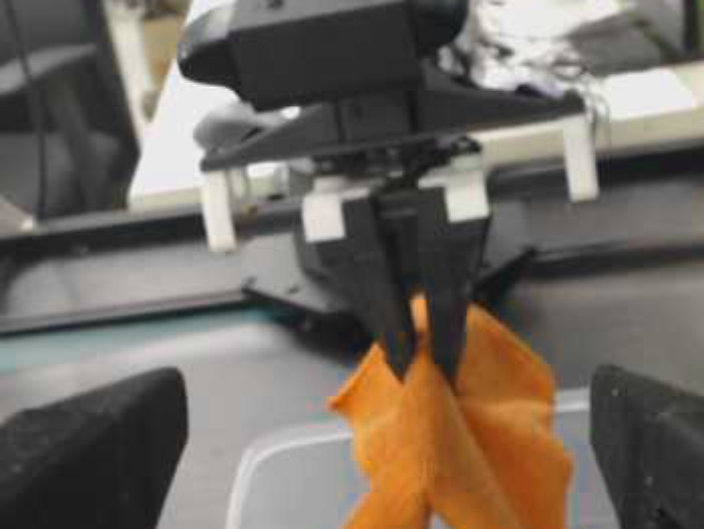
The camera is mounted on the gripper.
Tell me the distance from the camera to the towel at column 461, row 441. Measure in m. 0.410 metres.
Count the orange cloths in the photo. Just one
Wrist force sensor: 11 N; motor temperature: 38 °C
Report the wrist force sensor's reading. 11 N
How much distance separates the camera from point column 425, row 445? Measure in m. 0.405 metres.
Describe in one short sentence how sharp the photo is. The photo is somewhat blurry and low in resolution.
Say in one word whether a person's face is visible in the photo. No
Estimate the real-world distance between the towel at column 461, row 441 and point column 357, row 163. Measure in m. 0.129 metres.
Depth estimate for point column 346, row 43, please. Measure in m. 0.435 metres.
